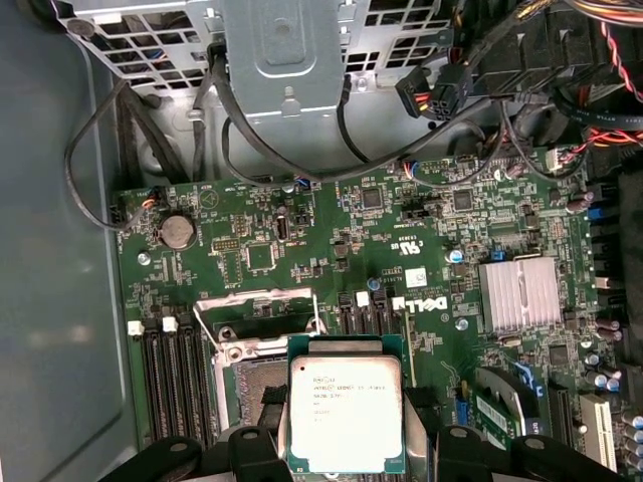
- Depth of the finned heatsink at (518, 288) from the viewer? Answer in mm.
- Looks like 243 millimeters.
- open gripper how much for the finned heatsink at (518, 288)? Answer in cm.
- 4.7 centimeters, roughly.
